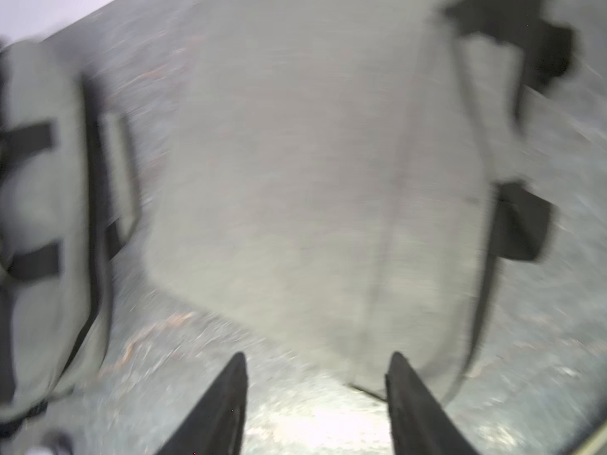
Tell me whether the bag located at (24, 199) is left or right of the end effector.
A. right
B. left
B.

Depth estimate for the bag, please.
A. 0.32 metres
B. 0.17 metres
A.

